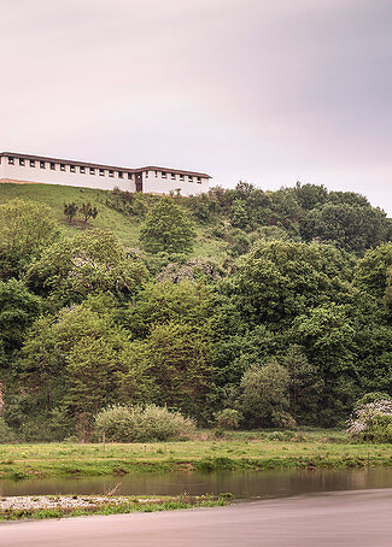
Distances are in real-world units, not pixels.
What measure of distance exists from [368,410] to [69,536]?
1904 inches

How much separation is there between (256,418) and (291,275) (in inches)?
558

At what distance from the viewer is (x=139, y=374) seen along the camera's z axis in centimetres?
7100

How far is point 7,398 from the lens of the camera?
244 ft

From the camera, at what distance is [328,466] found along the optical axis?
51.7 meters

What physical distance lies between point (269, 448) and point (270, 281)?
24.8 metres

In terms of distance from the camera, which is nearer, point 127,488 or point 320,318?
point 127,488

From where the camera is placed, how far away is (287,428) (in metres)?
69.5

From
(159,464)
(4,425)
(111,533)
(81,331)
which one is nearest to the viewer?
(111,533)

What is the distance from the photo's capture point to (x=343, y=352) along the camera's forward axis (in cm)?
7600

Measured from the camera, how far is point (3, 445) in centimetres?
5671

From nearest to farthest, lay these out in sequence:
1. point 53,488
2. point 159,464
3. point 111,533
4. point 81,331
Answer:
point 111,533 < point 53,488 < point 159,464 < point 81,331

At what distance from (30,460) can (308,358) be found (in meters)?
35.0

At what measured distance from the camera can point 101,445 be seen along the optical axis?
55329 mm

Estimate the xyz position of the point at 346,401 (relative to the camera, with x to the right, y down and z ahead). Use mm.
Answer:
(10574, 9040, 75215)

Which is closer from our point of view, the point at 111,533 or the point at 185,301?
the point at 111,533

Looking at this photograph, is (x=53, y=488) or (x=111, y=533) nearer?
(x=111, y=533)

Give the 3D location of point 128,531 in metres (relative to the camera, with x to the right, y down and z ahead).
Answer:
(-1.46, 5.55, 22.72)

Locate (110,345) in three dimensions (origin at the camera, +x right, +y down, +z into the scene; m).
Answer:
(-5.83, 4.86, 71.11)

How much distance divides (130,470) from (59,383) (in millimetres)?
29203

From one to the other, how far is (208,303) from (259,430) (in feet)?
45.5

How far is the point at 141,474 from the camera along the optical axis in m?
45.2

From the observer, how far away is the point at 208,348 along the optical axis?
244 ft
